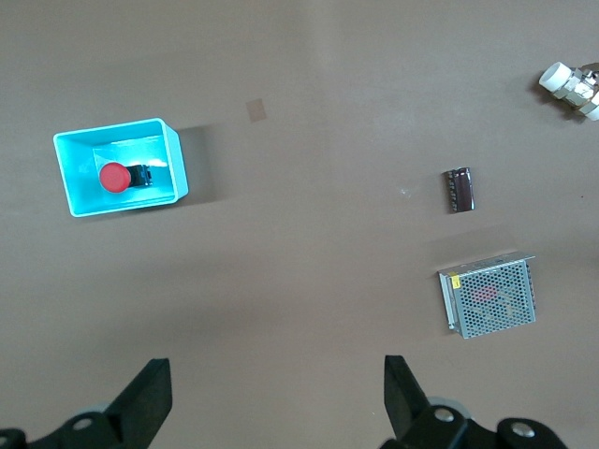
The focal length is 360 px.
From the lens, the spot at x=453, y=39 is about 508 mm away.
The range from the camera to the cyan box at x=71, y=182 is 474 mm.
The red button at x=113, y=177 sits 455 mm from the camera.
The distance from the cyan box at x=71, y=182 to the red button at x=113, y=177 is 69 mm.
